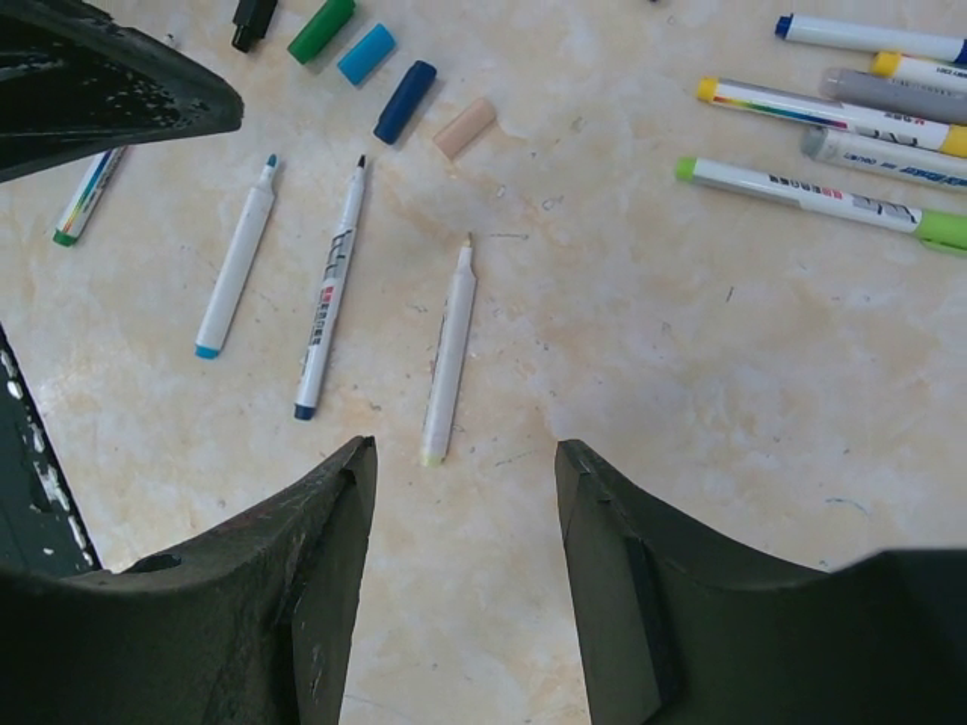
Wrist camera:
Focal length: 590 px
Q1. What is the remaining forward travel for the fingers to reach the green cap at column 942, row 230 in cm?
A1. 11.5 centimetres.

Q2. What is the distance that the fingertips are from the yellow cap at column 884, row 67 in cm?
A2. 24.3 centimetres.

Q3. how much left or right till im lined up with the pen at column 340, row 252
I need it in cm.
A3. Left 6.6 centimetres.

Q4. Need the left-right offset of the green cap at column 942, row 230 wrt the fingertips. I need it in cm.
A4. Right 19.1 centimetres.

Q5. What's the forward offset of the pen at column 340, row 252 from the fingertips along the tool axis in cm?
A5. 15.1 centimetres.

